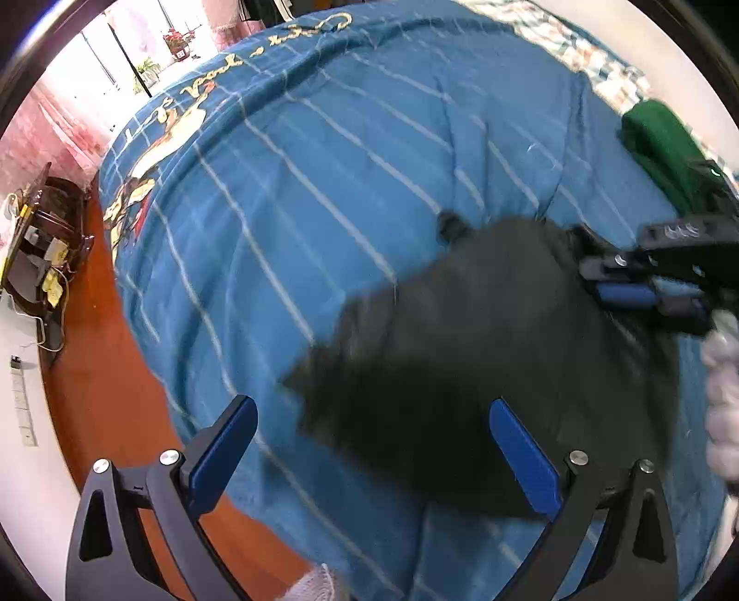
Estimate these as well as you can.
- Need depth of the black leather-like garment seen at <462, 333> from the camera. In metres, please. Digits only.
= 0.196
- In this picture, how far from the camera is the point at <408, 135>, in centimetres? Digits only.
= 23.6
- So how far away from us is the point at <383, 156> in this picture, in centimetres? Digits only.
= 22.9
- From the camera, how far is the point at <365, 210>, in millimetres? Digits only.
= 216
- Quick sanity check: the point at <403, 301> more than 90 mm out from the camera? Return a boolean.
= true
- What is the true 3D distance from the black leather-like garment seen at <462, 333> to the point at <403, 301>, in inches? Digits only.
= 1.9
